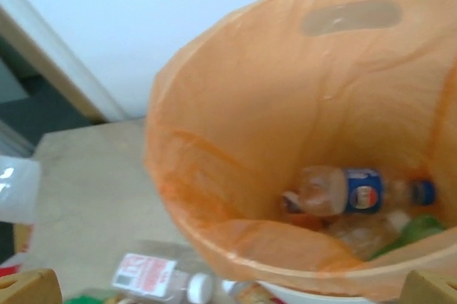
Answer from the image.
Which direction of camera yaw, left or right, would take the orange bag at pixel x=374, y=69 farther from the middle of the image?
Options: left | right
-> left
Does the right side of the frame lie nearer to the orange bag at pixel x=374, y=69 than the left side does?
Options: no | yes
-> yes
